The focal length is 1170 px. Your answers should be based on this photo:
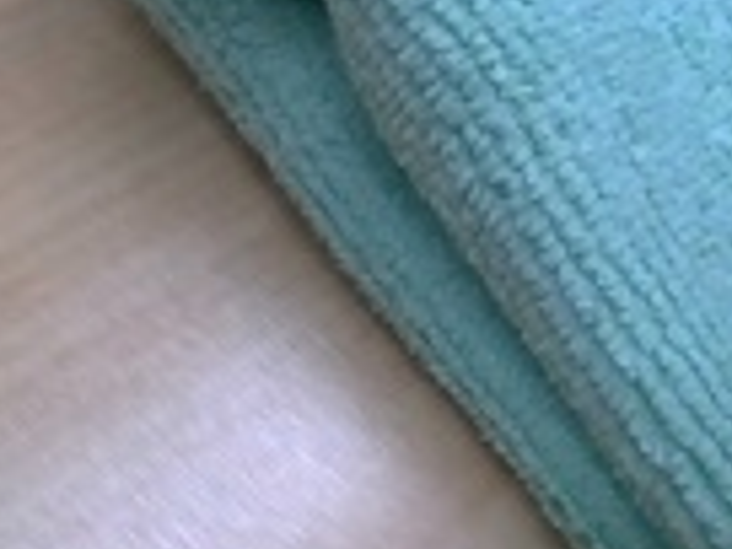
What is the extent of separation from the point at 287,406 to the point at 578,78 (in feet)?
0.125

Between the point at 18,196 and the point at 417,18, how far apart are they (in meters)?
0.044

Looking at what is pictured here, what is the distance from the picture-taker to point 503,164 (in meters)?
0.096

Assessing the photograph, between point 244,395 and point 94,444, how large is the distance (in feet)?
0.048

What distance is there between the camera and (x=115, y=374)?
0.107 metres

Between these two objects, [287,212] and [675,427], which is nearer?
[675,427]

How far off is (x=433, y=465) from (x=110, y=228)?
3.9cm

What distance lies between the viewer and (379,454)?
0.351 feet

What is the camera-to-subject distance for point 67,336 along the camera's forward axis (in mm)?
108

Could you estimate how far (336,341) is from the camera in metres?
0.112

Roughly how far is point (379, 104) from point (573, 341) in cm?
2.6

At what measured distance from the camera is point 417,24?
97mm

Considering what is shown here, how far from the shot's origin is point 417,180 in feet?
0.334

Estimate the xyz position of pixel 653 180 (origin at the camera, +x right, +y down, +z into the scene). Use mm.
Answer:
(23, -7, 99)

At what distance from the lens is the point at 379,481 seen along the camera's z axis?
106mm

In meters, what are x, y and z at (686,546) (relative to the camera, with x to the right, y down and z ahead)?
(0.024, 0.021, 0.092)

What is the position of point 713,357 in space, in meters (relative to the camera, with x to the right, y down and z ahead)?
(0.027, 0.007, 0.094)

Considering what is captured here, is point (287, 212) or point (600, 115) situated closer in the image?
point (600, 115)

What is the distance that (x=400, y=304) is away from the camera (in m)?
0.112
